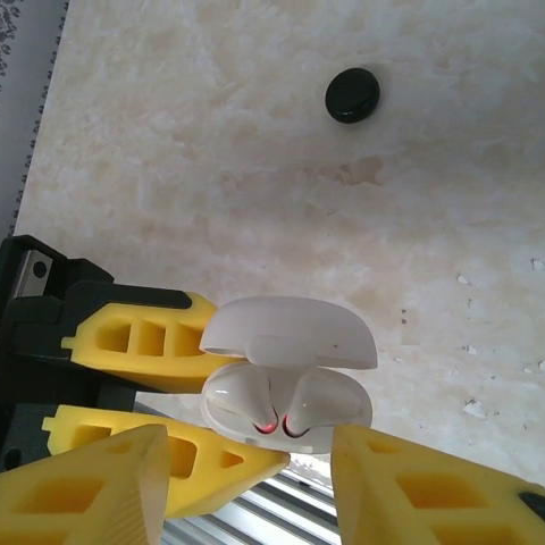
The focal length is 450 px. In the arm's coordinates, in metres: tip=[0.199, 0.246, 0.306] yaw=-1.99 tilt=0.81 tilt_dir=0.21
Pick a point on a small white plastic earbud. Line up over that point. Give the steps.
Small white plastic earbud: pixel (329, 397)
Spot straight below the gripper: (295, 431)
Offset right in the picture ~ 0.007 m
Offset up in the picture ~ 0.009 m
Picture right, in the arm's axes = (cos(yaw), sin(yaw)) = (cos(-1.99), sin(-1.99)) = (-0.407, -0.913)
Picture up, in the arm's axes = (-sin(yaw), cos(yaw)) = (0.913, -0.407)
Move = offset right * picture right + offset up * picture up = 0.007 * (-0.407, -0.913) + 0.009 * (0.913, -0.407) = (0.005, -0.010) m
New position = tip + move = (0.199, 0.246) + (0.005, -0.010) = (0.204, 0.236) m
Length of the move = sqrt(0.005**2 + (-0.010)**2) = 0.011 m
Already lined up (within 0.02 m)? 0.011 < 0.02, so yes
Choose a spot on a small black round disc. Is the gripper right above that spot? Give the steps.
Small black round disc: pixel (354, 91)
Spot straight below the gripper: (295, 431)
Offset right in the picture ~ -0.057 m, after correcting for the viewing angle (in raw pixels, the point is right of the landing spot)
Offset up in the picture ~ 0.251 m
Picture right, in the arm's axes = (cos(yaw), sin(yaw)) = (cos(-1.99), sin(-1.99)) = (-0.407, -0.913)
Picture up, in the arm's axes = (-sin(yaw), cos(yaw)) = (0.913, -0.407)
Move = offset right * picture right + offset up * picture up = -0.057 * (-0.407, -0.913) + 0.251 * (0.913, -0.407) = (0.252, -0.050) m
New position = tip + move = (0.199, 0.246) + (0.252, -0.050) = (0.451, 0.196) m
Length of the move = sqrt(0.252**2 + (-0.050)**2) = 0.257 m
Lined up (within 0.02 m)? 0.257 >= 0.02, so no
